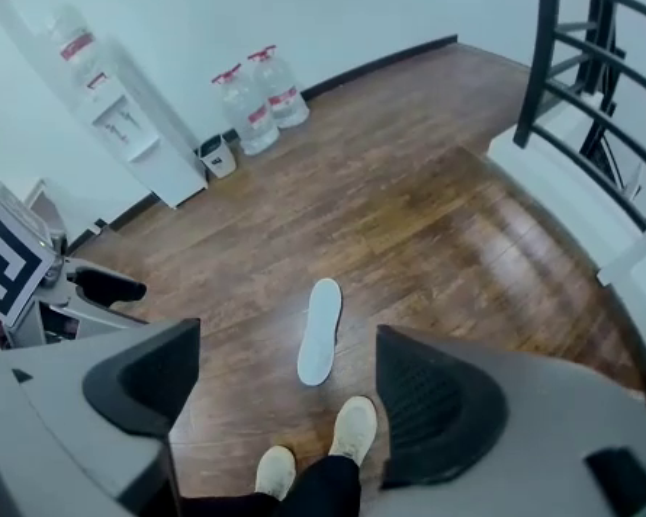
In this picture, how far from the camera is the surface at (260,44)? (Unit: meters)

Maybe 1.010 meters.

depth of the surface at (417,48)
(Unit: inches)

Its depth is about 55.5 inches.

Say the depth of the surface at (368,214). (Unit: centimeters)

Estimated at 90.9 centimeters.

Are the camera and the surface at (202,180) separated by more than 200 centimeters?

No.

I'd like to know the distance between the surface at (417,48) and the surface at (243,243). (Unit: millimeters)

That's roughly 2270 millimeters.

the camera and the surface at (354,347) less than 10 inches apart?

No.

